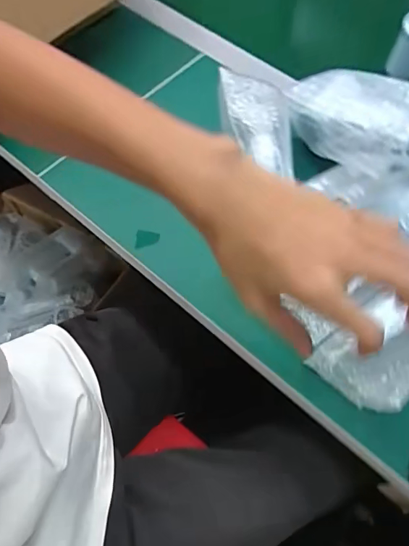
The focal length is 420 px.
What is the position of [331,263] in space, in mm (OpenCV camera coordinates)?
(74, 0, 266)

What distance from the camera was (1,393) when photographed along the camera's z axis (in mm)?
340

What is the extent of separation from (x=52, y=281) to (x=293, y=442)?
61.1 cm

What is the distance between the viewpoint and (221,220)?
281 millimetres

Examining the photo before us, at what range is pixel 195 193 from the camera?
28.3 cm

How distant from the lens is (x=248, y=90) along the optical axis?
51.9cm

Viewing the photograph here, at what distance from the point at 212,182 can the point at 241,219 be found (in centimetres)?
3.0

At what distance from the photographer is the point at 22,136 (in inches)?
13.56

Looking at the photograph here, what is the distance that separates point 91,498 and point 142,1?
704 mm

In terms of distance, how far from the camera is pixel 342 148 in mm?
471

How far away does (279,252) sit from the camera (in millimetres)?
275

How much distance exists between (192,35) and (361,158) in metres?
0.364

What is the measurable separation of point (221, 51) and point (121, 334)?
414 mm

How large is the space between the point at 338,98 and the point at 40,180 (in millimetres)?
347

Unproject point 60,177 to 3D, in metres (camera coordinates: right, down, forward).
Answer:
(-0.181, -0.106, 0.540)

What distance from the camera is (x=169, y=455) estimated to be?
432 millimetres

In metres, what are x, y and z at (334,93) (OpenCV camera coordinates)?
(0.132, -0.174, 0.515)

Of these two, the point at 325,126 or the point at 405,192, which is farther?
the point at 325,126

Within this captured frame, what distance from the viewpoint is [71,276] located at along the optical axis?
874 mm
